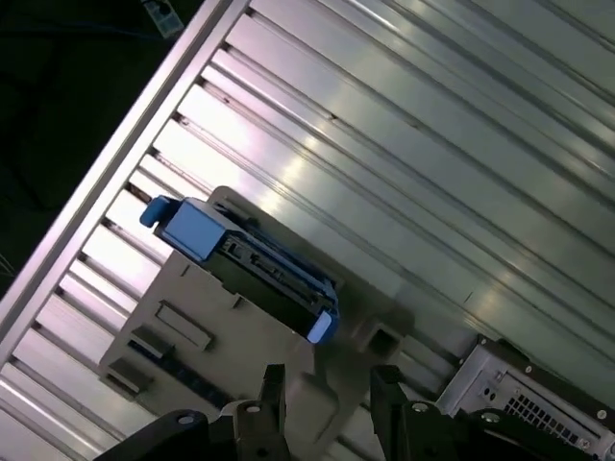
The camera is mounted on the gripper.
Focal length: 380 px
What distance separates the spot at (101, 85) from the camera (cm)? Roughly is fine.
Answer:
119 cm
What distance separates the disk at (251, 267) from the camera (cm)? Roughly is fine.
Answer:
20 cm
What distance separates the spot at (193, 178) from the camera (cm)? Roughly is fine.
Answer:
36 cm
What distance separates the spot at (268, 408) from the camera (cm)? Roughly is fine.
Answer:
12 cm
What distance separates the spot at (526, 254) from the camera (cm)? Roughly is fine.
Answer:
35 cm
